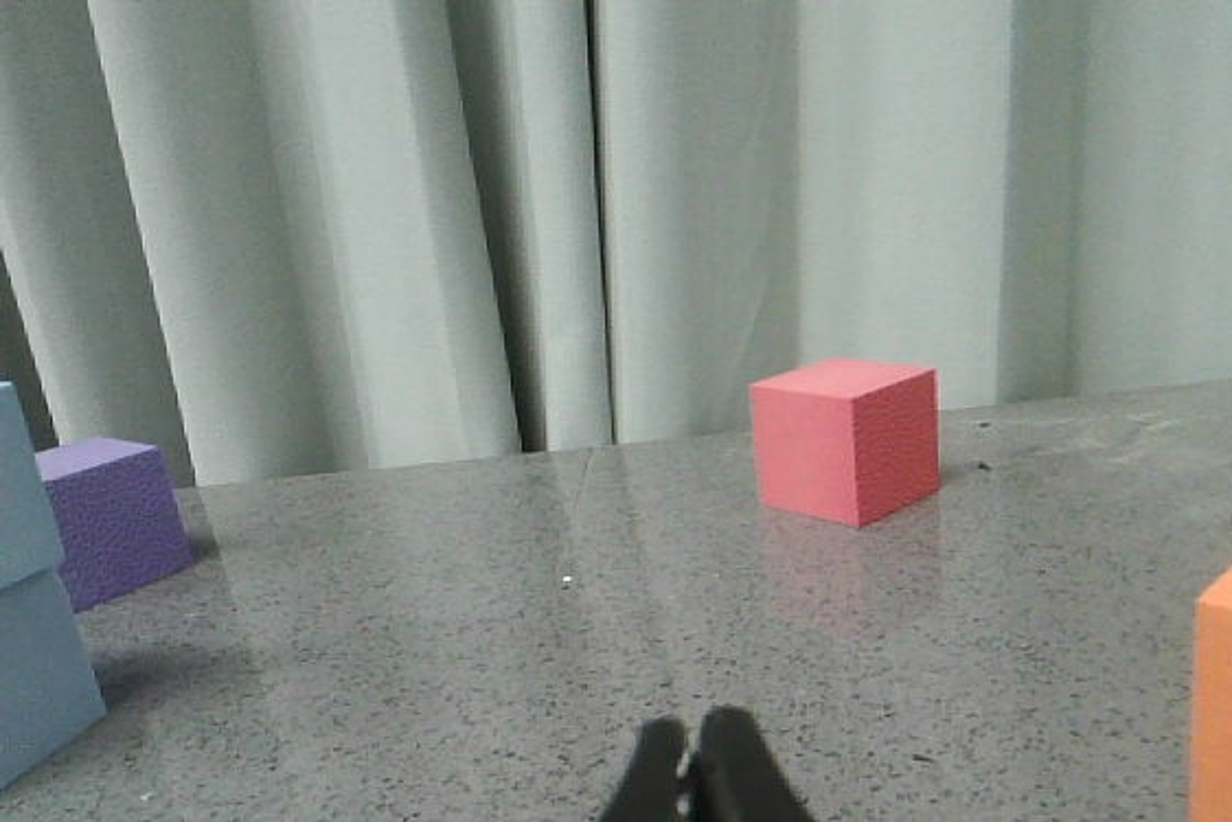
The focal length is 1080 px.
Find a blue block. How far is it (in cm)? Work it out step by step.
Location: (51, 700)
Opposite edges: (52, 573), (52, 752)
Apparent span = 752 − 573 = 179 px
Real span ≈ 5.9 cm
Depth = focal length × real span ÷ apparent span = 1080 × 5.9 ÷ 179 = 35.6 cm
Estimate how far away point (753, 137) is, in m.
0.623
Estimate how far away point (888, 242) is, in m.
0.630
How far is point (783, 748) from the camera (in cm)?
31.8
